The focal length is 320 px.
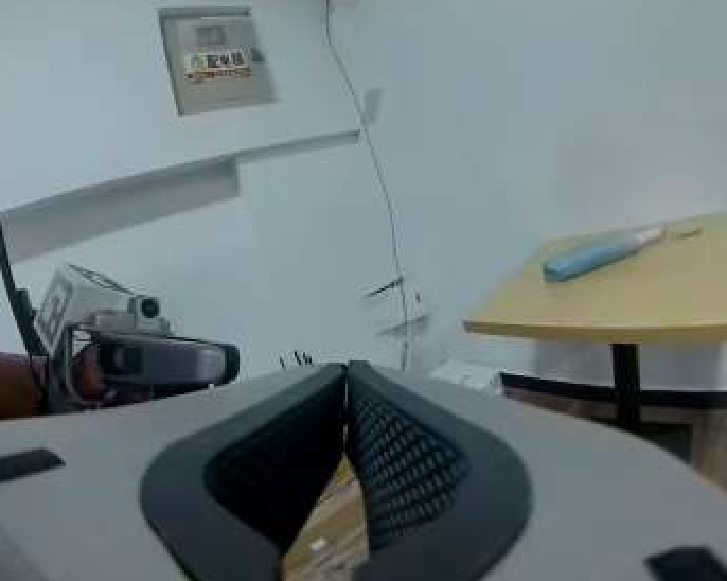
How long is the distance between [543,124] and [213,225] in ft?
4.332

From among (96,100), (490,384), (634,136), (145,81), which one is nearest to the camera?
(634,136)

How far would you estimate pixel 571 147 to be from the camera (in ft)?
2.930

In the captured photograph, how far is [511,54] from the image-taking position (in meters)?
0.865

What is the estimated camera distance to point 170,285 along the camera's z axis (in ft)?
3.763

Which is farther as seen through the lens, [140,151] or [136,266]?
[136,266]

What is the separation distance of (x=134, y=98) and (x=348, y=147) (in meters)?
0.969

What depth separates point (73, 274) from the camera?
214 millimetres

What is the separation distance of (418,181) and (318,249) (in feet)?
1.889

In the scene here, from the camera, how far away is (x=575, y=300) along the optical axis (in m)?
0.650

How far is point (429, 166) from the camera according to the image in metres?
1.370

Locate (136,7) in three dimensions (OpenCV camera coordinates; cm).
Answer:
(-98.4, -113.6, 83.2)

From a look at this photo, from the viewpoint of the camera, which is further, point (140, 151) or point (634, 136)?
point (140, 151)

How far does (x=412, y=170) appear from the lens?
57.25 inches

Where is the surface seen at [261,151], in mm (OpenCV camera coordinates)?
(-431, -568, 1212)

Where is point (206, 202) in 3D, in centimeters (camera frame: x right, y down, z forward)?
(-64.8, -34.0, 119.7)

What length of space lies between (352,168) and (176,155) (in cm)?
79.5

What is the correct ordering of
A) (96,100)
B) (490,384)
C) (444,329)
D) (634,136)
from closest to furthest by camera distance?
1. (634,136)
2. (96,100)
3. (490,384)
4. (444,329)

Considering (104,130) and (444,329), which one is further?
(444,329)

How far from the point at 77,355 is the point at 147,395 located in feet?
0.199

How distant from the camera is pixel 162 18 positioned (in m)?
0.923

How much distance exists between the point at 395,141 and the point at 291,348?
43.01 inches

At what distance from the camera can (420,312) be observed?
159.1 centimetres
